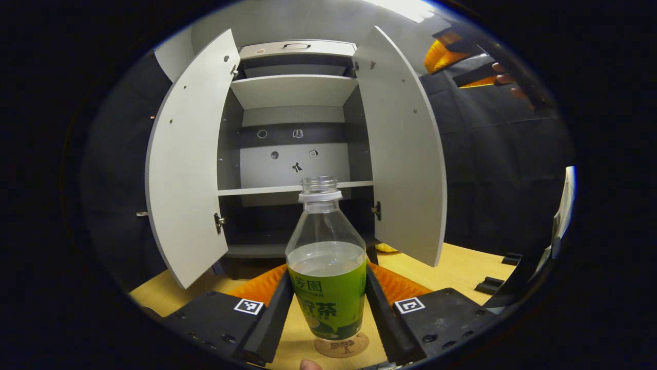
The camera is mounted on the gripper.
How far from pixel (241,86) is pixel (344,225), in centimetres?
67.1
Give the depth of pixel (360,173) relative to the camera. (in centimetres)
63.4
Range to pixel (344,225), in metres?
0.115
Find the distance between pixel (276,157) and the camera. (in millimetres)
691
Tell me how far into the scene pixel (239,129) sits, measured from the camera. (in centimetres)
62.2
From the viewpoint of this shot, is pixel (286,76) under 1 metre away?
Yes
